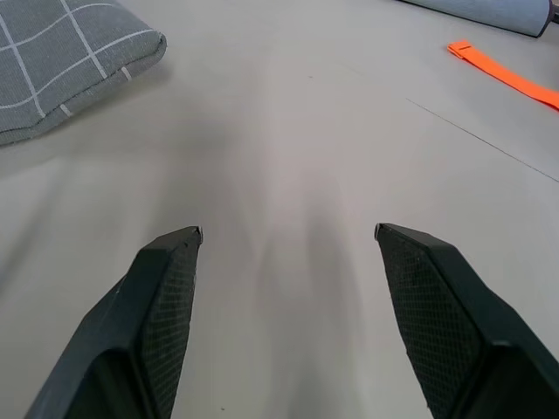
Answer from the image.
Question: Find the depth of the spot at pixel (480,58).
Answer: 31.8 cm

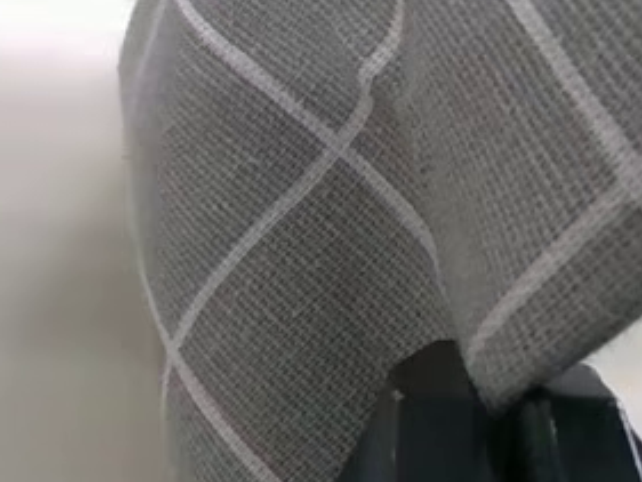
Question: Find the depth of the spot at pixel (542,398).
Answer: 7.0 cm

